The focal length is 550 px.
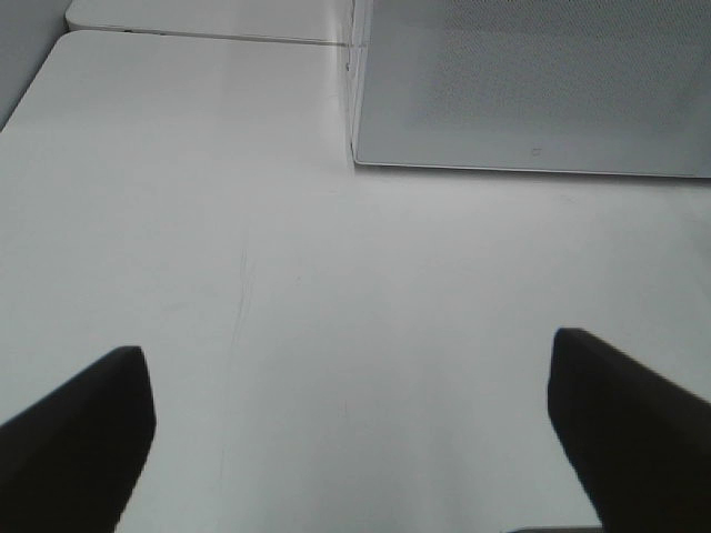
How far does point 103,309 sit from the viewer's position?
41.7 centimetres

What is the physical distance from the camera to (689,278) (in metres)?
0.472

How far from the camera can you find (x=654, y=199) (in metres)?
0.533

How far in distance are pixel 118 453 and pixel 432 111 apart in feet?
1.376

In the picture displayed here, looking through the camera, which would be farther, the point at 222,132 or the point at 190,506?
the point at 222,132

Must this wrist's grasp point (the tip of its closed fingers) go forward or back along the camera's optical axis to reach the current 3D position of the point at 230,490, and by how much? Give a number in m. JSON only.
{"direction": "forward", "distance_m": 0.218}

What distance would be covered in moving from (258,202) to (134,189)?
0.112 m

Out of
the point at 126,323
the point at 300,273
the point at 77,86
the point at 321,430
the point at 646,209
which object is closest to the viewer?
the point at 321,430

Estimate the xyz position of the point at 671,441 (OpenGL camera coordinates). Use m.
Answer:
(0.046, -0.029, -0.081)

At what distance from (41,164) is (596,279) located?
0.508 m

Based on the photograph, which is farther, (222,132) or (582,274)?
(222,132)

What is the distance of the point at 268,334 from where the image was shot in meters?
0.412

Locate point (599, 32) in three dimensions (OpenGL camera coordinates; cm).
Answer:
(18.8, 16.1, -42.4)

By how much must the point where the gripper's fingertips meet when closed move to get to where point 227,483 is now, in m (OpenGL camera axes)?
(-0.078, -0.117, -0.220)

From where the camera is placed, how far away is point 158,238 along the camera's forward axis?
18.36 inches

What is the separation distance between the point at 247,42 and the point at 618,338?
528mm

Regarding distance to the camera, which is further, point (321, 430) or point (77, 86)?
point (77, 86)

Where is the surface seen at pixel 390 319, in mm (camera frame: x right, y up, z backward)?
(29, -60, -427)

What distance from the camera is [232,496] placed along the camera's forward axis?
1.102 ft

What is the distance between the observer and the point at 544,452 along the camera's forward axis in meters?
0.367

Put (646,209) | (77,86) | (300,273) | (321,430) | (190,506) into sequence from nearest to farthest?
(190,506) → (321,430) → (300,273) → (646,209) → (77,86)

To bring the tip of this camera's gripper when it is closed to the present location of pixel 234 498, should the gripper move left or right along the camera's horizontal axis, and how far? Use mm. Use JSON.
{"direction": "left", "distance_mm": 72}

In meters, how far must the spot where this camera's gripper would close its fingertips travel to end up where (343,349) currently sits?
0.291

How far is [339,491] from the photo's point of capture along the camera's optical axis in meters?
0.342

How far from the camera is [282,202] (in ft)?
1.651

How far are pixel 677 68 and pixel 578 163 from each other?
0.113 m

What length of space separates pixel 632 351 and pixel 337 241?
0.248m
